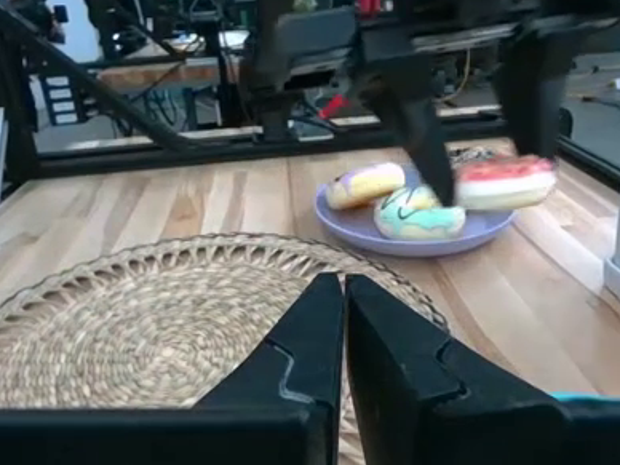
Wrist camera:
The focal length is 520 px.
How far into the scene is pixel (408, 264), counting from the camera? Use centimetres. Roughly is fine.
Close to 45 centimeters.

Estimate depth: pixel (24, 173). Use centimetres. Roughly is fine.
The camera is 72 centimeters from pixel (24, 173).

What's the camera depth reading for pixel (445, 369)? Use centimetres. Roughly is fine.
Close to 7 centimeters.

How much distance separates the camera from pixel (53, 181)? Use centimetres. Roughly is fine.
About 73 centimeters.

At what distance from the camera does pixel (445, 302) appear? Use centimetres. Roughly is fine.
40 centimeters or so.

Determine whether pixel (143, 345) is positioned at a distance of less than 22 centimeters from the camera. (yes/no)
No

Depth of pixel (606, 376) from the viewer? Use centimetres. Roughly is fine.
I'd say 32 centimeters.

